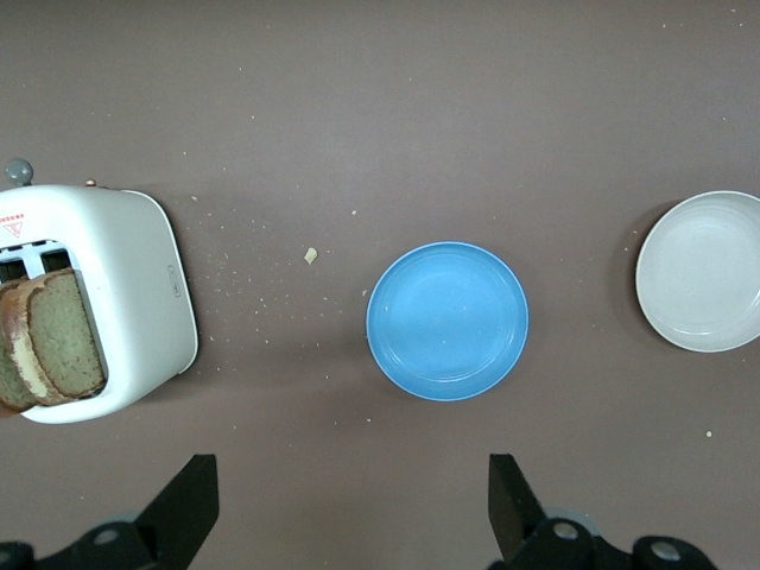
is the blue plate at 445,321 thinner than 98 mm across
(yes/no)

no

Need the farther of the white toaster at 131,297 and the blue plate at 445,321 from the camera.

That would be the blue plate.

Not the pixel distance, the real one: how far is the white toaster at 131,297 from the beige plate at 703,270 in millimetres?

Straight line: 650 mm.

